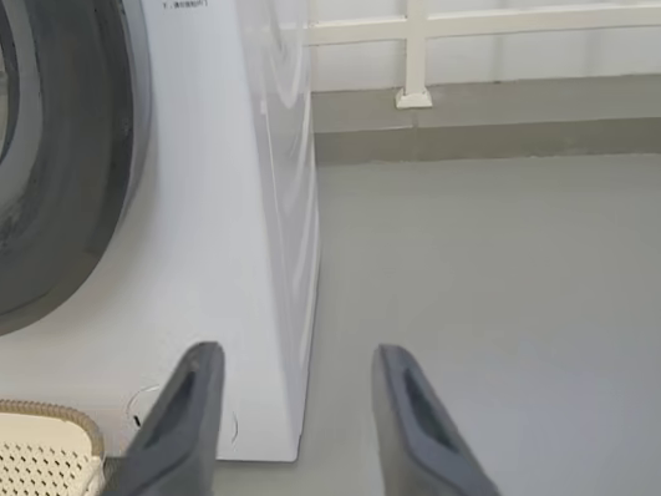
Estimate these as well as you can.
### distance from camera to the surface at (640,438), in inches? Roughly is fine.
The camera is 25 inches from the surface at (640,438).

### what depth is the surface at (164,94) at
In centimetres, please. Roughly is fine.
Close to 39 centimetres.

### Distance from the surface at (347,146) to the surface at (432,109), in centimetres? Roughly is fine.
It's about 19 centimetres.

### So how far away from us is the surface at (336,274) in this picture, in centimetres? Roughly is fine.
I'd estimate 89 centimetres.

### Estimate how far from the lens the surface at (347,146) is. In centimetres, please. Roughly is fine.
It's roughly 114 centimetres from the lens.

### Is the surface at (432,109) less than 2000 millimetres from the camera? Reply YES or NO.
YES

